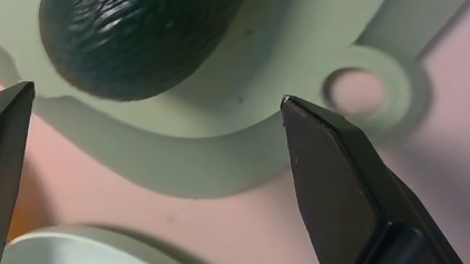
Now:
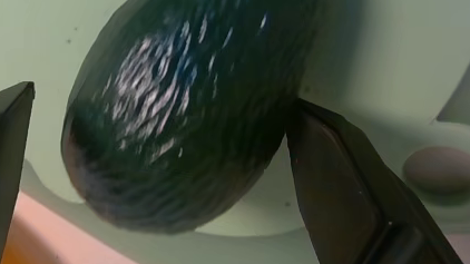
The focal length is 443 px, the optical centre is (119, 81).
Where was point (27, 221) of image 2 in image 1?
hidden
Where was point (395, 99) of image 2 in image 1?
[325, 23]
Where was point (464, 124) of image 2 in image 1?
[374, 50]
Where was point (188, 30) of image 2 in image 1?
out of view
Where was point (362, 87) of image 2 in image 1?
[300, 10]
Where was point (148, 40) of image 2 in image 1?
out of view
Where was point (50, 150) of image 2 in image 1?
[31, 47]
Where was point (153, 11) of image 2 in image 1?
out of view
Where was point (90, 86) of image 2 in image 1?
out of view
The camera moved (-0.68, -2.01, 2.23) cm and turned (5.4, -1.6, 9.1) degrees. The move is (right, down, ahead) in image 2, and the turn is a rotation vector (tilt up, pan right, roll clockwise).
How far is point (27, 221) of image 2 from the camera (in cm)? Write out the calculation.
Match in image 1: hidden, so can't triangulate
Estimated depth ≈ 22.4 cm
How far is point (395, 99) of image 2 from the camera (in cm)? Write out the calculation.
Match in image 1: (325, 23)
Lens distortion: too large to triangulate
Estimated depth ≈ 11.3 cm
